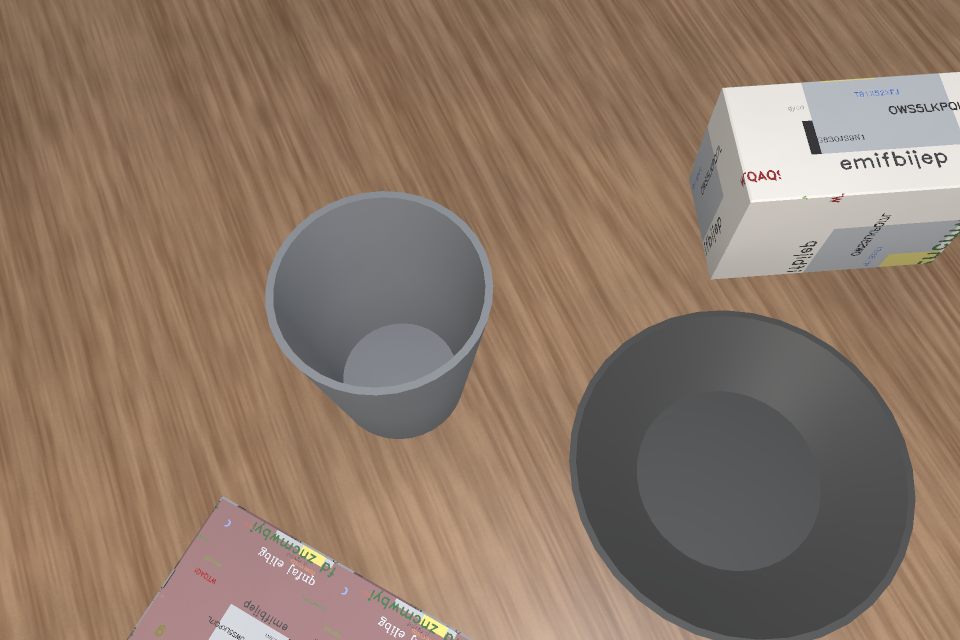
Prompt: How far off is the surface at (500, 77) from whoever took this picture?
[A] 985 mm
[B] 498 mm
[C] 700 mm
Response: [B] 498 mm

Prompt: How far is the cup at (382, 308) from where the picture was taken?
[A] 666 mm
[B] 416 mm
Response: [B] 416 mm

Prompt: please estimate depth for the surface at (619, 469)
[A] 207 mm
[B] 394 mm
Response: [B] 394 mm

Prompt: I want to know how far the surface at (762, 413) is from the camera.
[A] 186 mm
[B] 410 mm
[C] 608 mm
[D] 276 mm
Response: [B] 410 mm

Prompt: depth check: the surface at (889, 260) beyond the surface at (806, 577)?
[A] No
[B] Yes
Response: [B] Yes

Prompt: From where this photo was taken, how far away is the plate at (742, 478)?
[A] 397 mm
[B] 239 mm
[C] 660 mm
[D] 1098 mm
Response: [A] 397 mm

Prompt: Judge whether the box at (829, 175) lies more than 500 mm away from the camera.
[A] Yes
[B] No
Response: [B] No

